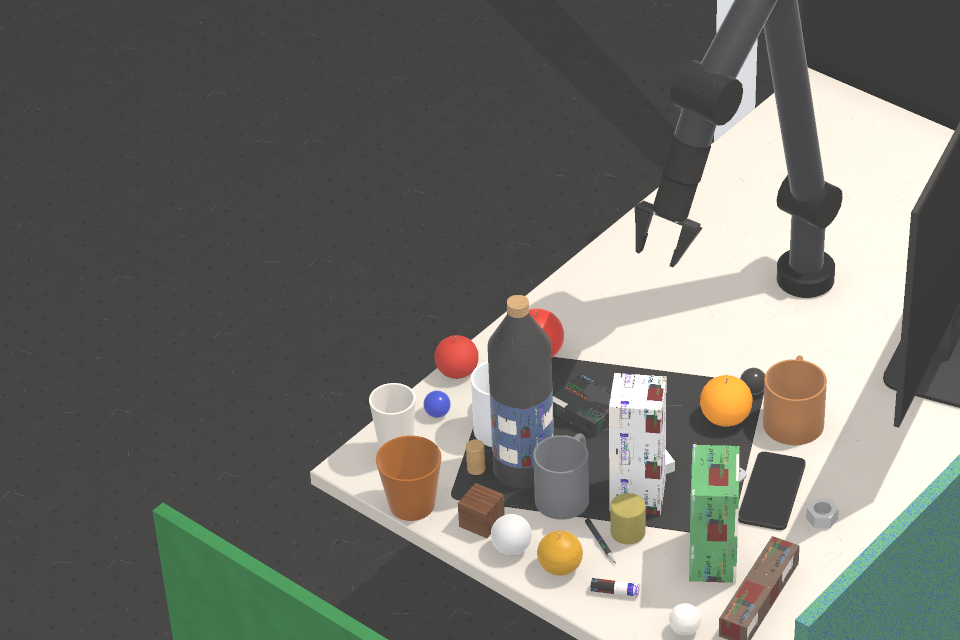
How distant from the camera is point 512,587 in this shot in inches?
151.51

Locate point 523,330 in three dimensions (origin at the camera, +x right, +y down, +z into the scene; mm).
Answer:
(59, 14, 3827)

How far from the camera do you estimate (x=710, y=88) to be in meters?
3.774

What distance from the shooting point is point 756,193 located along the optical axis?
14.690ft

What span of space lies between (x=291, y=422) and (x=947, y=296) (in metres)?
1.594

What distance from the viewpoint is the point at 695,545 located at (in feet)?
12.450

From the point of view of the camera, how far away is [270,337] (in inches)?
211.05

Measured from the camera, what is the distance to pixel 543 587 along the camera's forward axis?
3846mm

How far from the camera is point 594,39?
6.057 m

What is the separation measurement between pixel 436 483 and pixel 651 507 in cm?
30.2

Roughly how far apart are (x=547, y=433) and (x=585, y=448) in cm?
6.2

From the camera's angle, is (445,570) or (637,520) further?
(445,570)

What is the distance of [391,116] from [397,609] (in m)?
1.405

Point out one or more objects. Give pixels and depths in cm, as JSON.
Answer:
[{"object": "box", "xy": [583, 404], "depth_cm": 407.8}]

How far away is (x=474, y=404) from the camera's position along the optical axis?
402.9cm

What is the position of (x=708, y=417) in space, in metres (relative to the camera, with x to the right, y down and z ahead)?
(0.329, 0.140, 4.050)

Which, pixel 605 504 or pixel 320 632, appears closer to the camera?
pixel 320 632

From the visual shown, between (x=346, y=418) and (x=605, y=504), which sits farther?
(x=346, y=418)
